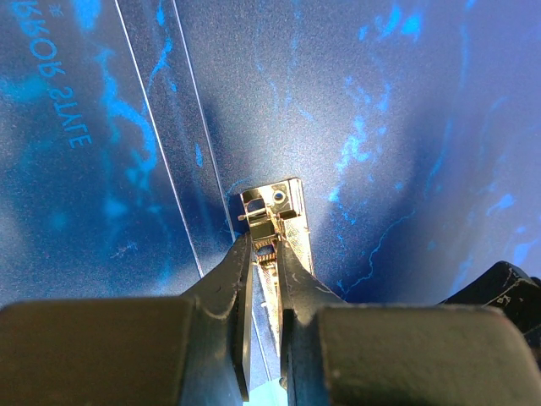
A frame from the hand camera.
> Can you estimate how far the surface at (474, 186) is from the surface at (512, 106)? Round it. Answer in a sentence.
A string stretched from the surface at (512, 106) to the surface at (474, 186) would measure 0.05 metres.
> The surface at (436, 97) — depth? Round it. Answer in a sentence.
From the lens, the surface at (436, 97) is about 0.16 metres away.
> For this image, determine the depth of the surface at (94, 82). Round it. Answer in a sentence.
The surface at (94, 82) has a depth from the camera of 0.11 metres.
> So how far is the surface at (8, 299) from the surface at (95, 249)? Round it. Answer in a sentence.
The straight-line distance between the surface at (8, 299) and the surface at (95, 249) is 0.04 metres.
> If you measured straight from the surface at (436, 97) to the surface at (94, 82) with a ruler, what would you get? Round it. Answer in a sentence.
The 3D distance between the surface at (436, 97) and the surface at (94, 82) comes to 0.15 metres.
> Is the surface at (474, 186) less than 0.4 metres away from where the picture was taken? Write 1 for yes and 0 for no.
1
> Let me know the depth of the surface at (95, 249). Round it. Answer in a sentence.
In this image, the depth of the surface at (95, 249) is roughly 0.13 metres.
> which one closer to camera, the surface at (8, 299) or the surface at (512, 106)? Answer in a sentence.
Of the surface at (8, 299) and the surface at (512, 106), the lower depth value goes to the surface at (8, 299).
